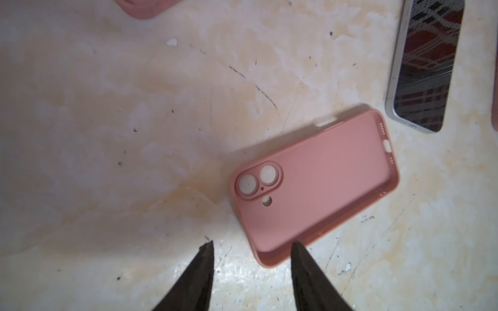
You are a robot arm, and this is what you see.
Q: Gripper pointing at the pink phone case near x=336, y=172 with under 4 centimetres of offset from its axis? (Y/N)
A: N
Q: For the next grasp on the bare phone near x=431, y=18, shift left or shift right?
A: Right
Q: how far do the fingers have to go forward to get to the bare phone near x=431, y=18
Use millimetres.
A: 151 millimetres
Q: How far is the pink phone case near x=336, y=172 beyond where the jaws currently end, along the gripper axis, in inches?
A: 2.8 inches
